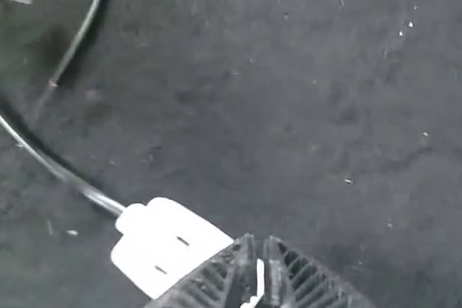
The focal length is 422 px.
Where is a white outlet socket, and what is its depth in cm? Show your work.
Position in the image: (161, 245)
Endpoints: (128, 276), (192, 213)
Size in pixels = sqrt((192 - 128)**2 + (276 - 213)**2) = 90 px
True size ~ 3.1 cm
Distance from the camera = focal length * true size / size in pixels = 422 * 3.1 / 90 = 14.5 cm
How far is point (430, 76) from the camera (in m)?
0.166
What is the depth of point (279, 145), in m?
0.165
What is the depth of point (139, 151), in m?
0.167
